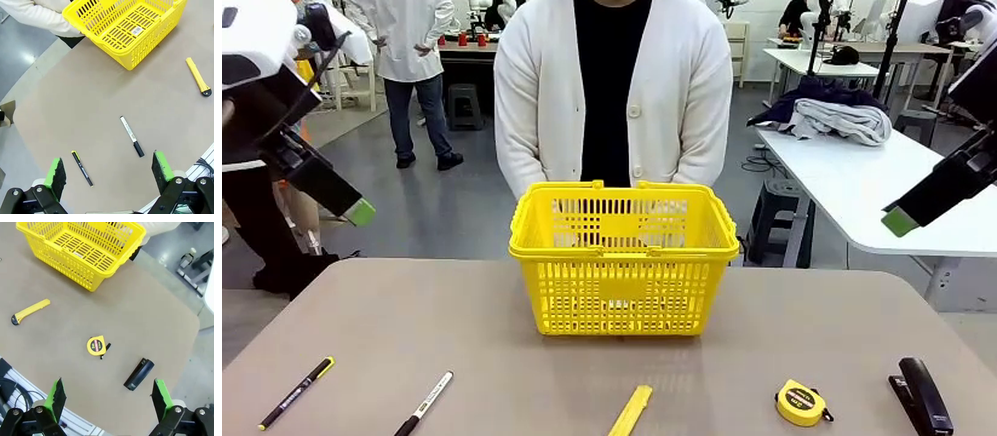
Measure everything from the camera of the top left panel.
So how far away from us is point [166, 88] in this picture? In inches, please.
19.0 in

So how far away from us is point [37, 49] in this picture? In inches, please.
73.5 in

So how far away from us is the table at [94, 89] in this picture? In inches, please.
21.3 in

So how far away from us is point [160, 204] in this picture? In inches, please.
3.0 in

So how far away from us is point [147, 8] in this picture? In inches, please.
21.8 in

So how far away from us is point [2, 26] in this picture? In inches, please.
89.0 in

